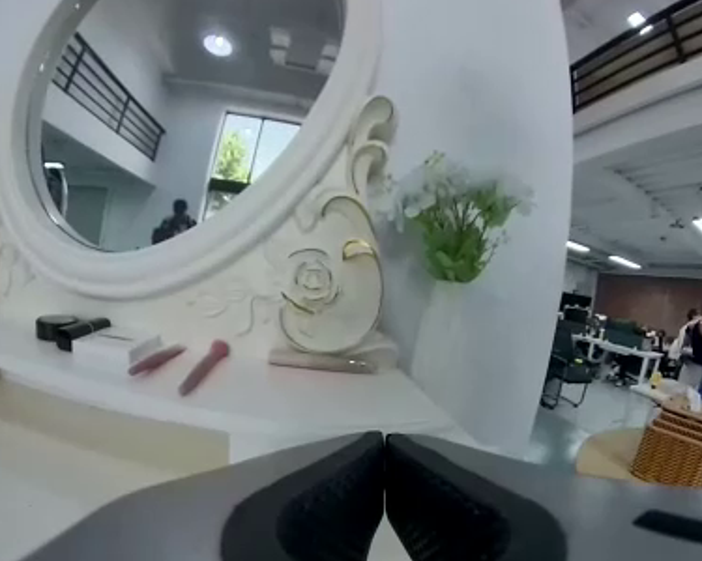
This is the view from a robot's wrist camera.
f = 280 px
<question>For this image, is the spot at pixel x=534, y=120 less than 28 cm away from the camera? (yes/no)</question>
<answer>no</answer>
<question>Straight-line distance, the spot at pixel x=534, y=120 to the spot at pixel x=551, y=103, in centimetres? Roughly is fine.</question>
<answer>7 cm</answer>
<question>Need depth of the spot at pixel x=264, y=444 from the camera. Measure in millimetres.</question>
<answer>181 mm</answer>
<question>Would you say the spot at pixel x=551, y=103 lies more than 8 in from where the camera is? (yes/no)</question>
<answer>yes</answer>
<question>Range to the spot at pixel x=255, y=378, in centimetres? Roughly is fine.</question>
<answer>26 cm</answer>
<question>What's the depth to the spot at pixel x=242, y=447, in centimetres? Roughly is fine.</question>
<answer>18 cm</answer>
